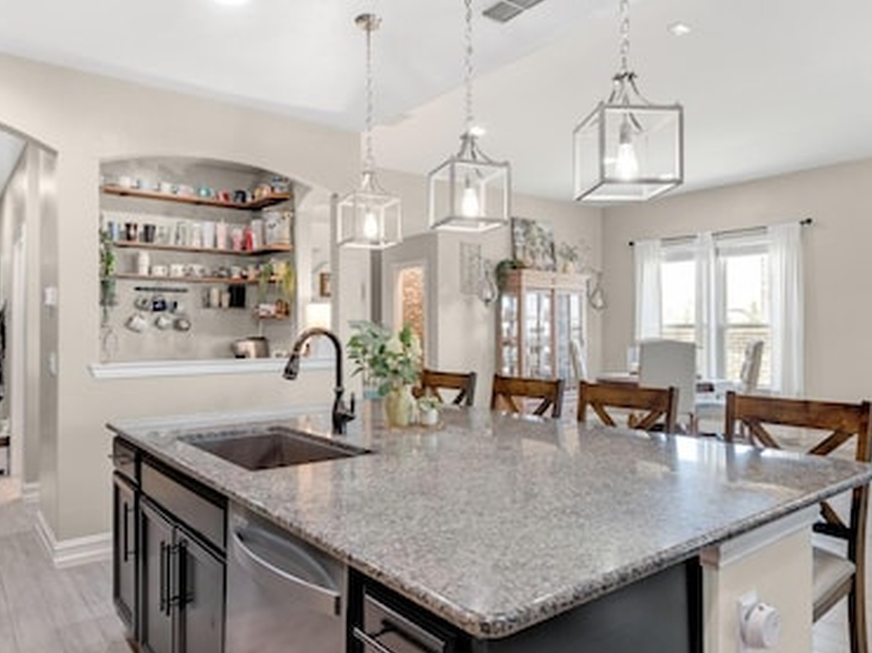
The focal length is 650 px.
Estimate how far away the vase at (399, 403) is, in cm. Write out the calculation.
Edges: (399, 384), (399, 427)
Real size ≈ 16.4 cm
Size in the image = 427 - 384 = 43 px
Distance = focal length · real size / size in the image = 650 · 16.4 / 43 = 247.9 cm
